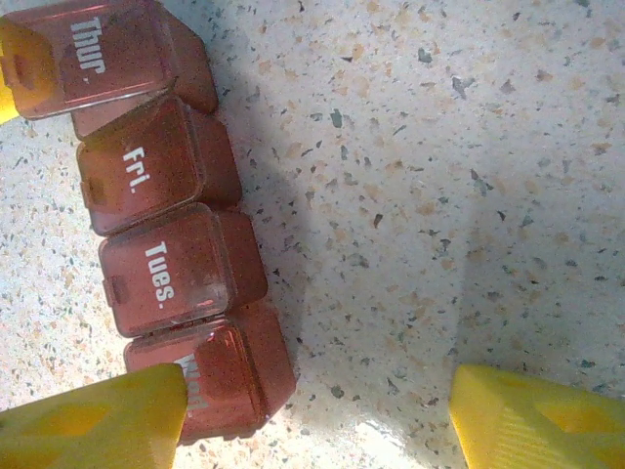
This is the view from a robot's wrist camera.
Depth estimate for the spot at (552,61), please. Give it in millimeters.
85
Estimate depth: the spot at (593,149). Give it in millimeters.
82
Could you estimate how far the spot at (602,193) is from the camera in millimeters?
82
